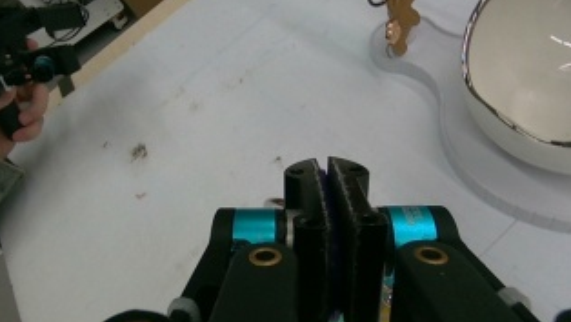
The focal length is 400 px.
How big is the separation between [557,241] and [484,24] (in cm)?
13.7

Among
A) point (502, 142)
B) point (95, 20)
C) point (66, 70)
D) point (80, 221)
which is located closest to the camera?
point (502, 142)

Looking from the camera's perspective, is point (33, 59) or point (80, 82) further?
point (80, 82)

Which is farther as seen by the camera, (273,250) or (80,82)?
(80,82)

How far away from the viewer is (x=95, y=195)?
38.9 centimetres

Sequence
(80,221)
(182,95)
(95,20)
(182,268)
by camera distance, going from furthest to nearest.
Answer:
(95,20) → (182,95) → (80,221) → (182,268)

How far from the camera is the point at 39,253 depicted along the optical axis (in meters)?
0.373

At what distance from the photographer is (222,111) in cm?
39.3

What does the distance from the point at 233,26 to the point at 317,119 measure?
0.625ft

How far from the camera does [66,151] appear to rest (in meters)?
0.445

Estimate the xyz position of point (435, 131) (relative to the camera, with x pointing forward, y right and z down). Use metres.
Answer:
(0.303, 0.114, -0.022)

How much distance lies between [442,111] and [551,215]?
102 millimetres

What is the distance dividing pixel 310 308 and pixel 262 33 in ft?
1.309

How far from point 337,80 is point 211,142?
130mm

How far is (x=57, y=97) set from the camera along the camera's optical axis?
547mm

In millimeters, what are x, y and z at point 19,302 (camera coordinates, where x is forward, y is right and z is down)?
(349, -242, 129)

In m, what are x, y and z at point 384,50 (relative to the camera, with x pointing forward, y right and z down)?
(0.350, 0.087, -0.097)

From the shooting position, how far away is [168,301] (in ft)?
0.978

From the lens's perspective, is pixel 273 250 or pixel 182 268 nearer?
pixel 273 250

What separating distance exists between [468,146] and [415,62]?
0.092 metres

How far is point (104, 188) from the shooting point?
1.283 ft

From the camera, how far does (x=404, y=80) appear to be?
339 millimetres

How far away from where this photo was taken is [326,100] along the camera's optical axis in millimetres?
356
